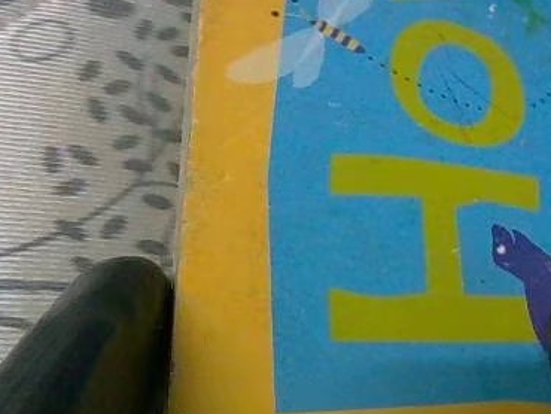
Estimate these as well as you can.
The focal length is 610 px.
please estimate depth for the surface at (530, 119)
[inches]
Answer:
5.0 in
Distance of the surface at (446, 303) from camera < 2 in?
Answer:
no
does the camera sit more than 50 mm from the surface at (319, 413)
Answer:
yes
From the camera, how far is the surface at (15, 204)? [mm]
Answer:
113 mm
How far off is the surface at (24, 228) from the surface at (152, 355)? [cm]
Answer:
3.9 cm
